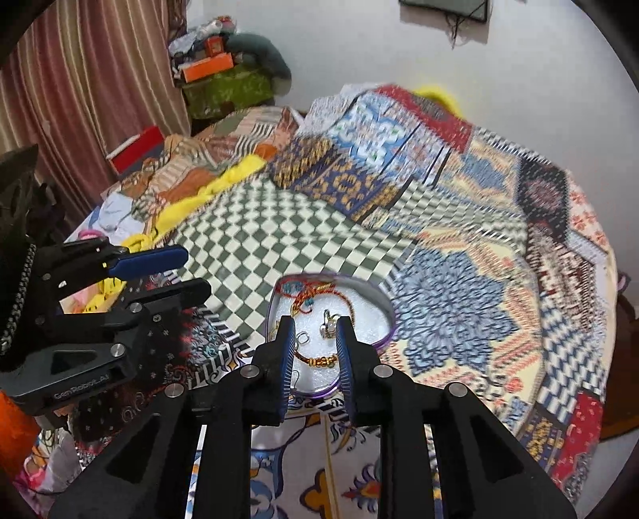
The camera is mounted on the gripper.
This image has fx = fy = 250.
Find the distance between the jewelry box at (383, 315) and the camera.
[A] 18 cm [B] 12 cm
[A]
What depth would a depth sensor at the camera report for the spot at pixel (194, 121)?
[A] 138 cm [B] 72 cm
[A]
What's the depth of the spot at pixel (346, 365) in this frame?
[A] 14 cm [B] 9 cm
[B]
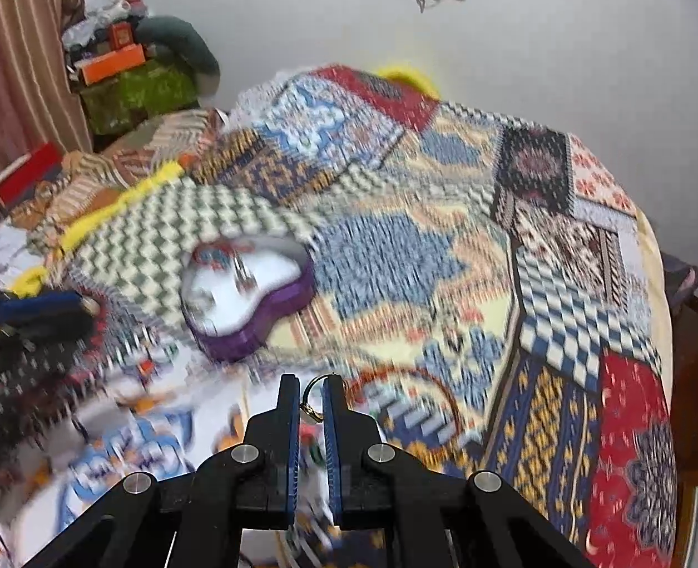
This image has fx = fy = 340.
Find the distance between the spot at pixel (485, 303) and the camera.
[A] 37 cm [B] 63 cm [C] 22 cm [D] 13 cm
[C]
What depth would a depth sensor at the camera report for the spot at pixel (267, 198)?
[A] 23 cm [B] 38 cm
[B]
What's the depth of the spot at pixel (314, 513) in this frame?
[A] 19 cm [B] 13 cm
[B]
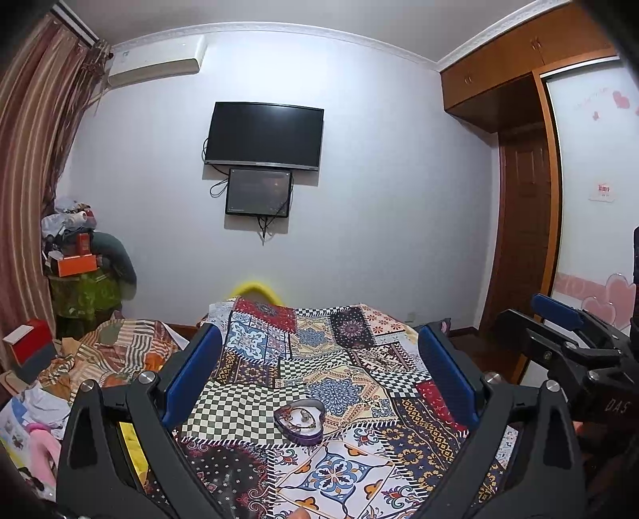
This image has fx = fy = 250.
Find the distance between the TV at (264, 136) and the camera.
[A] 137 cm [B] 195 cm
[A]
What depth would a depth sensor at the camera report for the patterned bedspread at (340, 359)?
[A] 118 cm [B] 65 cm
[B]
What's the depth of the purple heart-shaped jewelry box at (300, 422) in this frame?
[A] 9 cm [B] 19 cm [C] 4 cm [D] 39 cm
[D]
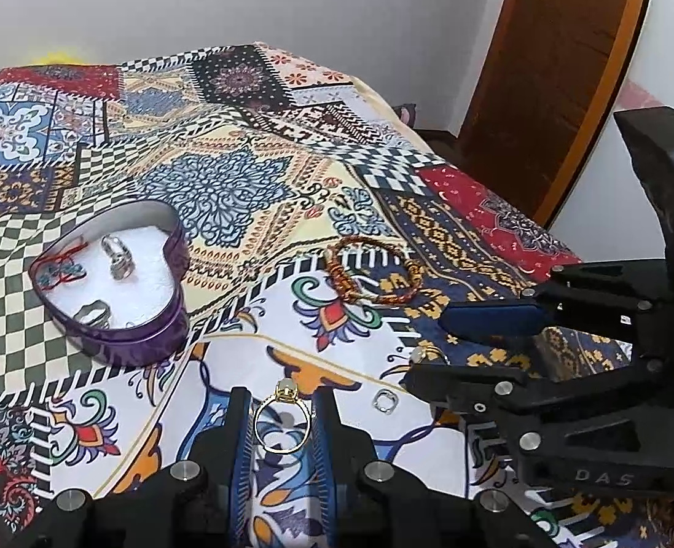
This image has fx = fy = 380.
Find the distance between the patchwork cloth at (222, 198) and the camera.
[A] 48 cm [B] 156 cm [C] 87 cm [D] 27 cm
[D]
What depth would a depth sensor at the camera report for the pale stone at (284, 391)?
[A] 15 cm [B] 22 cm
[A]
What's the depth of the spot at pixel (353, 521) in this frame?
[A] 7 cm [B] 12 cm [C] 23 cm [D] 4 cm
[A]
